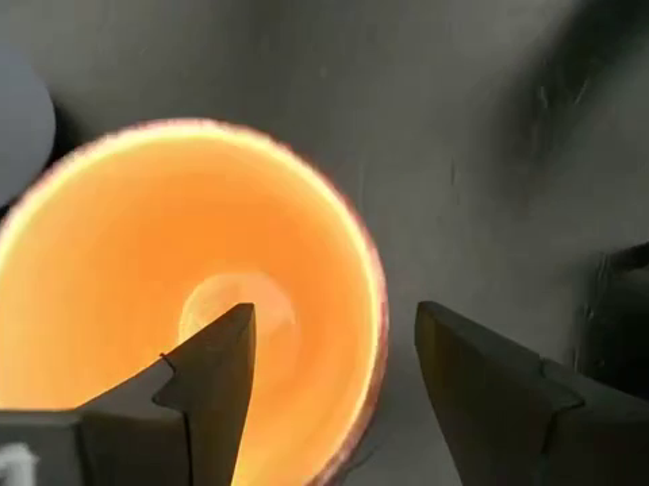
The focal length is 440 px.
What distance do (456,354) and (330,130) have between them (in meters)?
0.154

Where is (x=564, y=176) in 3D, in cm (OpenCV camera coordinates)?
(11.5, -3.2, 21.8)

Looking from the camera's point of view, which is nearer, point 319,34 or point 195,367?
point 195,367

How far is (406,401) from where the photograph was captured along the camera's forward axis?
0.189 m

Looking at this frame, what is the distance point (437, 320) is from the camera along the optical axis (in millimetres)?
94

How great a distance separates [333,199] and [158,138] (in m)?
0.042

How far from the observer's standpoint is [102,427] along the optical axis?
3.6 centimetres

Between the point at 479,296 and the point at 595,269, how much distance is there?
2.20 inches

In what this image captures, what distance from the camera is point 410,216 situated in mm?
209

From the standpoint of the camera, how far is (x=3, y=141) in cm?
15.8

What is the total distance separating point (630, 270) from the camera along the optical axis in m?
0.209

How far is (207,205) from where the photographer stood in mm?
123

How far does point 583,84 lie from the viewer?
231 millimetres

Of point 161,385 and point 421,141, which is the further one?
point 421,141

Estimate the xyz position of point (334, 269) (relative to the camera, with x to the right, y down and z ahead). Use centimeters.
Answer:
(0.2, 0.7, 11.2)

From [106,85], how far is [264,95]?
3.23 inches

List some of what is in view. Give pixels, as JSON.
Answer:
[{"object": "orange cup", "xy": [175, 304]}]

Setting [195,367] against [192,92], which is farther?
[192,92]
